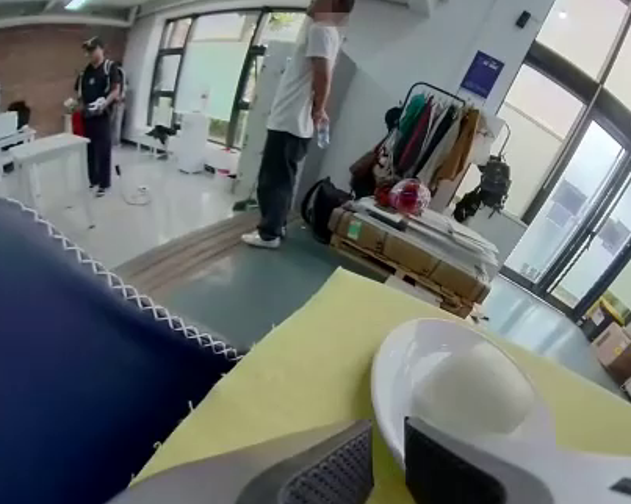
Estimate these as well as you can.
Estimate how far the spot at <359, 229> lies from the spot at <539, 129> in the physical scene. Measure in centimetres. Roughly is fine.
Roughly 246 centimetres in a straight line.
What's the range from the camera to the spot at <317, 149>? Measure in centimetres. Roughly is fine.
The depth is 268 centimetres.
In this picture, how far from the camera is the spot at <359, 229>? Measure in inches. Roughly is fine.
67 inches from the camera.
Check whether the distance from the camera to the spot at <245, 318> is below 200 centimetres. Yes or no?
yes
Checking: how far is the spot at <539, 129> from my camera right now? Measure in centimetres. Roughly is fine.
Around 185 centimetres.
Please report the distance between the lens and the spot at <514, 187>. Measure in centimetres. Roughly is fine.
The camera is 216 centimetres from the spot at <514, 187>.
